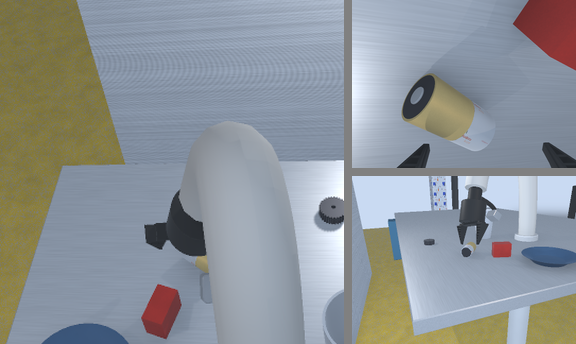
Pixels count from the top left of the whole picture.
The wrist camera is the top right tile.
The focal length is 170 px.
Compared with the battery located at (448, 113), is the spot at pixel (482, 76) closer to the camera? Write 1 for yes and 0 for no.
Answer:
0
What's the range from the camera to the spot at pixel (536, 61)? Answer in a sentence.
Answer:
The distance between the lens and the spot at pixel (536, 61) is 129 mm.
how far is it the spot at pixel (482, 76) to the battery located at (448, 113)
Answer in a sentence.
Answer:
In the real scene, the spot at pixel (482, 76) and the battery located at (448, 113) are separated by 42 mm, point to point.
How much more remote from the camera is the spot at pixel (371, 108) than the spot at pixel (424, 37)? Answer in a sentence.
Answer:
The depth of the spot at pixel (371, 108) exceeds that of the spot at pixel (424, 37) by 25 mm.
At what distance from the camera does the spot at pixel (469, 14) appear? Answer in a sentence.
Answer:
From the lens, the spot at pixel (469, 14) is about 97 mm away.
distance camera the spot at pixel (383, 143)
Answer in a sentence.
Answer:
From the lens, the spot at pixel (383, 143) is about 154 mm away.
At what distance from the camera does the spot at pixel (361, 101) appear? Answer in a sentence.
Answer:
As far as I can tell, the spot at pixel (361, 101) is 120 mm from the camera.
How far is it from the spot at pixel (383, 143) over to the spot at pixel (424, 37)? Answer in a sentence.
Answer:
The Euclidean distance from the spot at pixel (383, 143) to the spot at pixel (424, 37) measures 108 mm.
